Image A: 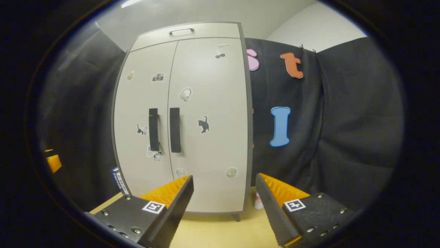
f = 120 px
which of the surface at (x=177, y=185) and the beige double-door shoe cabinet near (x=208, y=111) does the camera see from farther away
The beige double-door shoe cabinet near (x=208, y=111).
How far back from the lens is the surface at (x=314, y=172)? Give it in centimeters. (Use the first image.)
I'd estimate 79.3 centimeters.
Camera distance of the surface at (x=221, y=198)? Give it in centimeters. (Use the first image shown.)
Around 39.3 centimeters.
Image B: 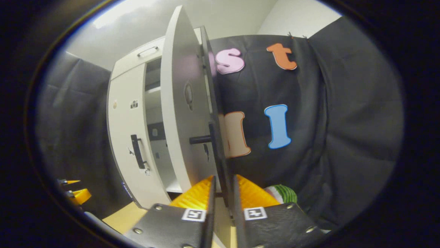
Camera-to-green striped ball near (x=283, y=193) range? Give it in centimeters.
About 51.8 centimeters.
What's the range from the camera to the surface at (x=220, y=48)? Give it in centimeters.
The camera is 79.8 centimeters from the surface at (x=220, y=48).
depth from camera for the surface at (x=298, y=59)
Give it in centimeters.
65.6 centimeters from the camera.
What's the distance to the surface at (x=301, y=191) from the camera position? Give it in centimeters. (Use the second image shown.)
It's 77.1 centimeters away.
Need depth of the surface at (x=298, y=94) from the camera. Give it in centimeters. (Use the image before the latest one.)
It's 78.3 centimeters away.
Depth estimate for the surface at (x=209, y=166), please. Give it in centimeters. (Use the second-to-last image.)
Roughly 38.6 centimeters.
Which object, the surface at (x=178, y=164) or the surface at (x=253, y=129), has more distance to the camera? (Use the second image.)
The surface at (x=253, y=129), it's more distant.
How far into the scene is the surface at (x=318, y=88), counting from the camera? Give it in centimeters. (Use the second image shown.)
Looks like 62.7 centimeters.
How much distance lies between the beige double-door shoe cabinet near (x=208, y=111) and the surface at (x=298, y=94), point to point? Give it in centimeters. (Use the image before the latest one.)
Best guess: 79.6 centimeters.
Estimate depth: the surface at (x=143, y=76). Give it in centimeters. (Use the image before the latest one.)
37.1 centimeters or so.
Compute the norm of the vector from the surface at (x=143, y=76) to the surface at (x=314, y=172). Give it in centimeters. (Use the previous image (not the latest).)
They're about 144.1 centimeters apart.
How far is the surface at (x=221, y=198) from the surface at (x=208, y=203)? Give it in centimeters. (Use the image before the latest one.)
Somewhere around 6.5 centimeters.
